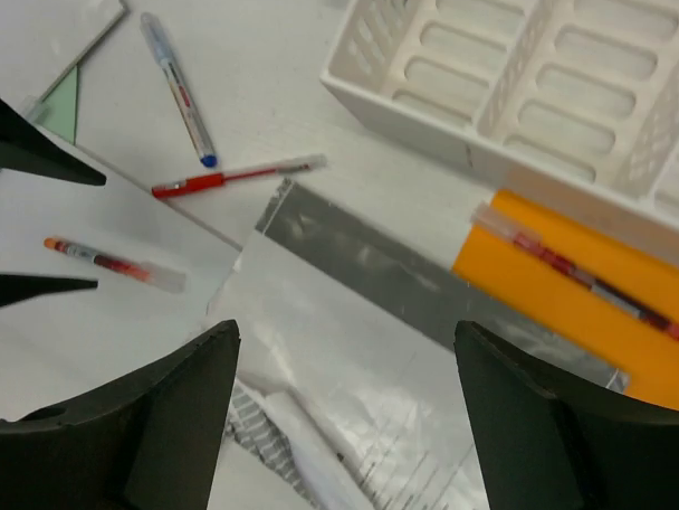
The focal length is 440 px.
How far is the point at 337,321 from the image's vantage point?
30.0cm

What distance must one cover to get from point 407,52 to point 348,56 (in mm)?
76

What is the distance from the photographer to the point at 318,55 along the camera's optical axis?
314 millimetres

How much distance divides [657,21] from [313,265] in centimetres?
25.1

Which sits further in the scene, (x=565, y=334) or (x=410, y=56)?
(x=410, y=56)

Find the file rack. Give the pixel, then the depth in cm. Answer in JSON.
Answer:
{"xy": [525, 83], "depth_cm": 27.0}

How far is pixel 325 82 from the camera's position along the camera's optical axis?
0.224 meters

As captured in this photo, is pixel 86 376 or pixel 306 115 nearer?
pixel 306 115

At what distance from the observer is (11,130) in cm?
22.0

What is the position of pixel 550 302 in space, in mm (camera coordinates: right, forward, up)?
(131, 269, -30)

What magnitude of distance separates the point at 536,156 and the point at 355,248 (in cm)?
12.9

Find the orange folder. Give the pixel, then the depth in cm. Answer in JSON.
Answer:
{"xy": [536, 300], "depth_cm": 27.1}

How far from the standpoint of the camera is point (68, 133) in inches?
15.11

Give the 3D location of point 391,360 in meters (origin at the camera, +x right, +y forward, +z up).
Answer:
(0.035, 0.290, -0.070)

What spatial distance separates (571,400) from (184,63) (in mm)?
362

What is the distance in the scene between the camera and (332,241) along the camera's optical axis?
11.98 inches

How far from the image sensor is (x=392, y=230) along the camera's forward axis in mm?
300

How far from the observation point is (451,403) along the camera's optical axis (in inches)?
10.95

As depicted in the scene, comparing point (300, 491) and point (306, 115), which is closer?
point (300, 491)
